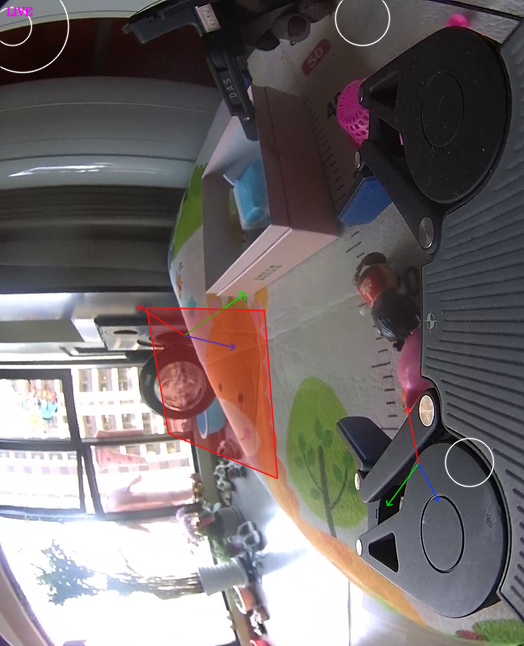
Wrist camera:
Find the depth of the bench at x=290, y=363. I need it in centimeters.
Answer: 34 cm
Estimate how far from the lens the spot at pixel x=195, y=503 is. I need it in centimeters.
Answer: 222 cm
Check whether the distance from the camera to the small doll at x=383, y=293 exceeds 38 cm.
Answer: no
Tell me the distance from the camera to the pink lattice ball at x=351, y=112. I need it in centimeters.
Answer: 18 cm
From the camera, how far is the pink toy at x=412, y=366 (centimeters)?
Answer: 14 cm
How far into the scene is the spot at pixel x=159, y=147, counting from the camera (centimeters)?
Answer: 63 cm
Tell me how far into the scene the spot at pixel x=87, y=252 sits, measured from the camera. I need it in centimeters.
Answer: 76 cm
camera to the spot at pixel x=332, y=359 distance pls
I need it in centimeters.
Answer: 27 cm
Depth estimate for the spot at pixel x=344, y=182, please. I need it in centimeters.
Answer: 24 cm
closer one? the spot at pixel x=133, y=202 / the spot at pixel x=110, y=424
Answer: the spot at pixel x=133, y=202
